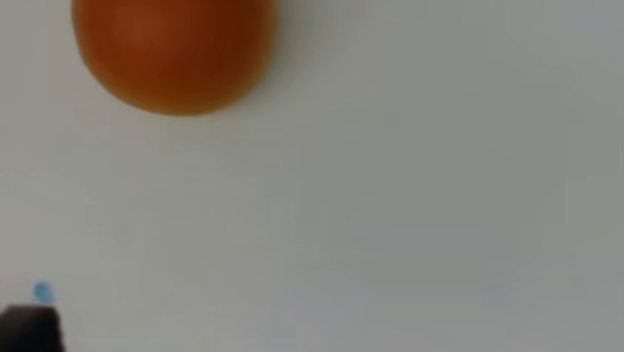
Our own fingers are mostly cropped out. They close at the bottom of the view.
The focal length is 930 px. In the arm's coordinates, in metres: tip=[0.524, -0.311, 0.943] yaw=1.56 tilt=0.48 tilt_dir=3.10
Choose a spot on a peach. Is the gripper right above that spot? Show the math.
Peach: at (173, 14)
Going straight down, the gripper lands at: (386, 248)
Gap right in the picture: about -0.067 m
Gap up in the picture: about 0.075 m
Picture right, in the arm's axes = (cos(yaw), sin(yaw)) = (cos(1.56), sin(1.56)) = (0.011, 1.000)
Picture up, in the arm's axes = (-sin(yaw), cos(yaw)) = (-1.000, 0.011)
Move = gap right * picture right + gap up * picture up = -0.067 * (0.011, 1.000) + 0.075 * (-1.000, 0.011) = (-0.076, -0.066) m
Goal = tip + move = (0.524, -0.311) + (-0.076, -0.066) = (0.448, -0.377) m
Length of the move = sqrt((-0.076)^2 + (-0.066)^2) = 0.101 m
Lined up (within 0.02 m)? 0.101 >= 0.02, so no
